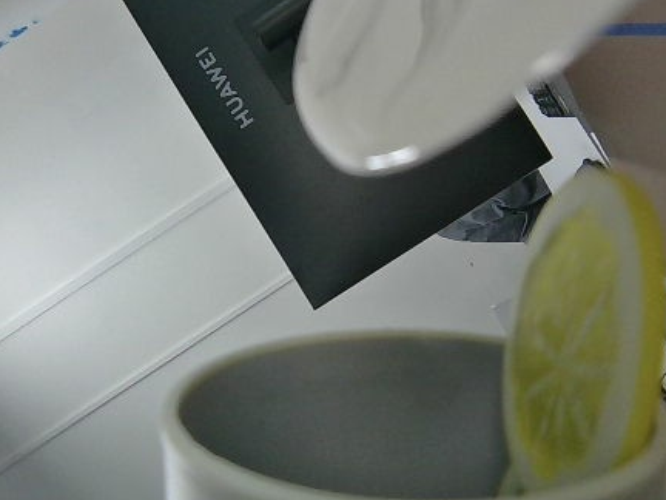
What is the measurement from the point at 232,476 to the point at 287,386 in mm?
52

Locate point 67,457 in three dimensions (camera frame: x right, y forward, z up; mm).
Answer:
(-1030, 2816, -802)

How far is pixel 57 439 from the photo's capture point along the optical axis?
2795 millimetres

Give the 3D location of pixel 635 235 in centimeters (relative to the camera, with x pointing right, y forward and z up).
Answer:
(5.7, 13.4, 0.3)

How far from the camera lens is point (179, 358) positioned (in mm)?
2773

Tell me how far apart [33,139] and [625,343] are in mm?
2665

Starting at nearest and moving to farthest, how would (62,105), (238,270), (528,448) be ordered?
(528,448) → (62,105) → (238,270)

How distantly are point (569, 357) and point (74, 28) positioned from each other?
2.607m

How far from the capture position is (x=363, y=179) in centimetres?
78.9

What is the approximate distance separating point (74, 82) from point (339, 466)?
2576mm

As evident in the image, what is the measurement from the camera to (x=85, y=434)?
2.802 m

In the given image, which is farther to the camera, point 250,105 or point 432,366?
point 250,105

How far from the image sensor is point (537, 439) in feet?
0.459

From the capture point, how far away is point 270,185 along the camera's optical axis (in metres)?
0.798

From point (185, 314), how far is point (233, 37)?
203.6 centimetres

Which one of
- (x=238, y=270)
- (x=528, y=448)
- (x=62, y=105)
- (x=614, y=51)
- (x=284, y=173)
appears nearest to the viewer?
(x=528, y=448)

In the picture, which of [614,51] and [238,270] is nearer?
[614,51]

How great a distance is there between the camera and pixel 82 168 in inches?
100.70

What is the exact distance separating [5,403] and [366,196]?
2407mm

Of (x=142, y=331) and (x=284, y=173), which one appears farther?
(x=142, y=331)

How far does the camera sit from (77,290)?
266.2 cm

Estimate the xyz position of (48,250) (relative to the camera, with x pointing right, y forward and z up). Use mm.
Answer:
(-1037, 2615, -2)

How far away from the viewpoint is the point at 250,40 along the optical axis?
80.5cm
